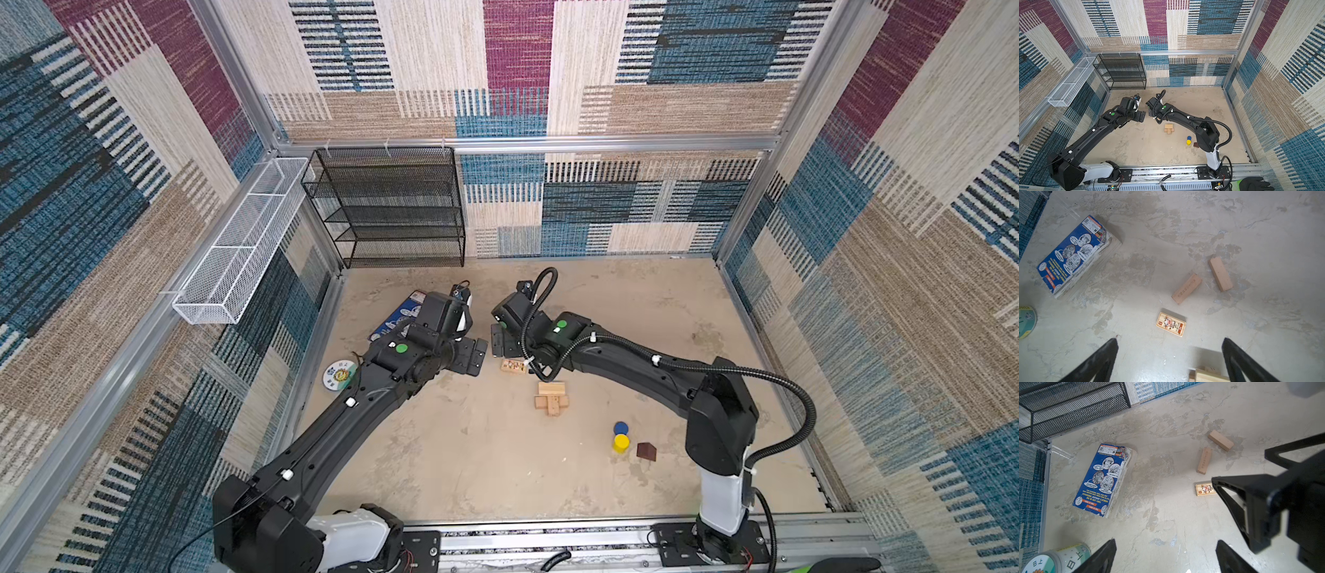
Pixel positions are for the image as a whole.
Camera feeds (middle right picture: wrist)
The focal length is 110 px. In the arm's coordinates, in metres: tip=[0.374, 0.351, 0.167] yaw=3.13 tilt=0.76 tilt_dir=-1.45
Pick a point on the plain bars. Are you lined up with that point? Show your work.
Plain bars: at (1187, 288)
Going straight down, the gripper lands at: (1177, 330)
Gap right in the picture ≈ 0.024 m
Gap up in the picture ≈ 0.082 m
Picture right, in the arm's axes = (cos(yaw), sin(yaw)) = (cos(3.13), sin(3.13)) = (-1.000, 0.012)
Picture up, in the arm's axes = (-sin(yaw), cos(yaw)) = (-0.012, -1.000)
Move = gap right × picture right + gap up × picture up = 0.024 × (-1.000, 0.012) + 0.082 × (-0.012, -1.000) = (-0.025, -0.082) m
Goal = tip + move = (0.374, 0.351) + (-0.025, -0.082) = (0.349, 0.269) m
Length of the move = √((-0.025)² + (-0.082)²) = 0.086 m
Lined up (within 0.02 m)? 0.086 ≥ 0.02, so no
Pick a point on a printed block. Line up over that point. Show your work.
Printed block: at (1170, 324)
Going straight down, the gripper lands at: (1177, 330)
Gap right in the picture ≈ -0.013 m
Gap up in the picture ≈ 0.011 m
Picture right, in the arm's axes = (cos(yaw), sin(yaw)) = (cos(3.13), sin(3.13)) = (-1.000, 0.012)
Picture up, in the arm's axes = (-sin(yaw), cos(yaw)) = (-0.012, -1.000)
Move = gap right × picture right + gap up × picture up = -0.013 × (-1.000, 0.012) + 0.011 × (-0.012, -1.000) = (0.013, -0.011) m
Goal = tip + move = (0.374, 0.351) + (0.013, -0.011) = (0.387, 0.340) m
Length of the move = √(0.013² + (-0.011)²) = 0.017 m
Already lined up (within 0.02 m)? 0.017 < 0.02, so yes
